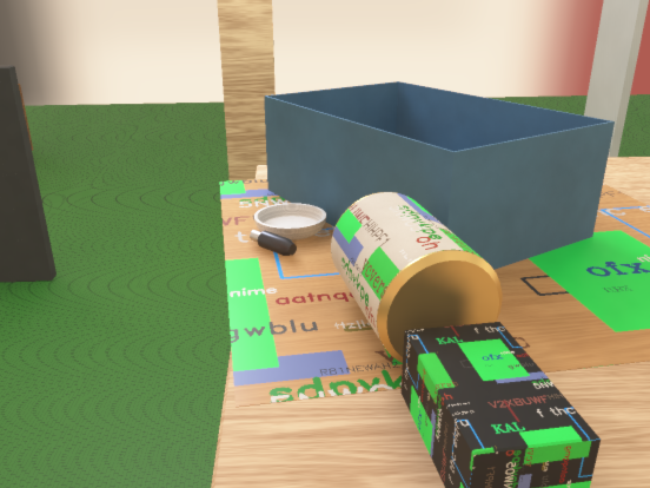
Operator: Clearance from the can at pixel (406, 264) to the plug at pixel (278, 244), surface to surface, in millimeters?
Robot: 68
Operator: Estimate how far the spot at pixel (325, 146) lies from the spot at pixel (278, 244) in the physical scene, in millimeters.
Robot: 107
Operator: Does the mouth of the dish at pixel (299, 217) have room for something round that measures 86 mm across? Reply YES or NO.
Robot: NO
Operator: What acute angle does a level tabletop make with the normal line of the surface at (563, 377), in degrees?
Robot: 90
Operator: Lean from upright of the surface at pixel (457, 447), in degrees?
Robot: 0
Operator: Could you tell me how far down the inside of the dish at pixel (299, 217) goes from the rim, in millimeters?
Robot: 11
